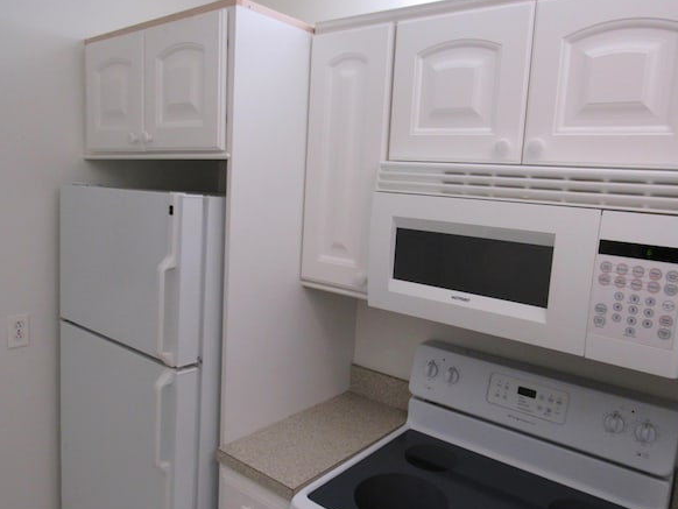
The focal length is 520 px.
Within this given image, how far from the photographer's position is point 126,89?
181 centimetres

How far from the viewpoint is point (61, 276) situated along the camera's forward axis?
6.43 feet

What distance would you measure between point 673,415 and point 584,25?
3.29 ft

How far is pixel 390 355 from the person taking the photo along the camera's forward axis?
1993 mm

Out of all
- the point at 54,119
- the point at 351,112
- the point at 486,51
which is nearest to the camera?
the point at 486,51

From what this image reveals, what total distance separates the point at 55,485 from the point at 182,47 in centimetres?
174

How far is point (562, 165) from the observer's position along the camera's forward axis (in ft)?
4.03

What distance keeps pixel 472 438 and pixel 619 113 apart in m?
1.05

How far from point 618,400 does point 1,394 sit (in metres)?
2.05

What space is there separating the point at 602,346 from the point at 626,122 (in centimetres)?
50

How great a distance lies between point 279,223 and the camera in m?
1.67

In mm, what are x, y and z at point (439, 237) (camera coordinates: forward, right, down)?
(1414, 273, -47)

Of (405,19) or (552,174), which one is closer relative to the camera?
(552,174)

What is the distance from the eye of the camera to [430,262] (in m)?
1.44

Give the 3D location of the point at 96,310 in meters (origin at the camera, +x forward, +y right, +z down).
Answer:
(1.80, -0.82, 0.19)

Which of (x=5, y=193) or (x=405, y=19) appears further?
(x=5, y=193)

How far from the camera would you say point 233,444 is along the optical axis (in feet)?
5.34

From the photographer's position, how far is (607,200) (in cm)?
114

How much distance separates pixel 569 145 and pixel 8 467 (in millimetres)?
2181

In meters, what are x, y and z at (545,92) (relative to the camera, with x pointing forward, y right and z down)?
(1.24, 0.49, -0.39)

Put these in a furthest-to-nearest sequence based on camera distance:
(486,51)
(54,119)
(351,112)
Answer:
(54,119) > (351,112) > (486,51)

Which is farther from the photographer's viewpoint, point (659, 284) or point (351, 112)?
point (351, 112)

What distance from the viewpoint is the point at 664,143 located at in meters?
1.10
